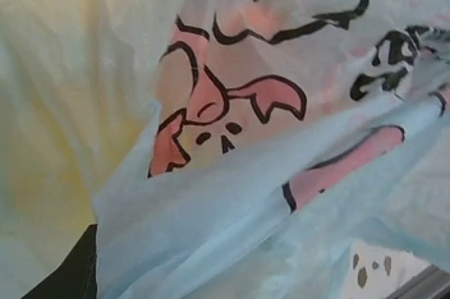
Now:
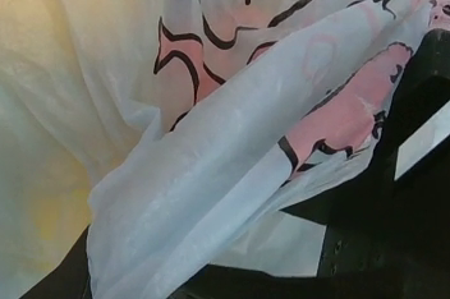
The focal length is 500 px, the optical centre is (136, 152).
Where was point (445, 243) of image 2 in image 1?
moved
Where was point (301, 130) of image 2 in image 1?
moved
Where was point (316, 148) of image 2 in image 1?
moved
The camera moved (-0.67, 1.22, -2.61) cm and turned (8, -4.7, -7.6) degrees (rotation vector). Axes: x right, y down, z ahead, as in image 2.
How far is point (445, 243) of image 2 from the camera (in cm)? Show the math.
Same point in image 1: it moved, so can't triangulate
Depth by eye ≈ 11.8 cm
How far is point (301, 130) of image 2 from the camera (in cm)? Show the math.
Same point in image 1: it moved, so can't triangulate
Depth by eye ≈ 11.3 cm
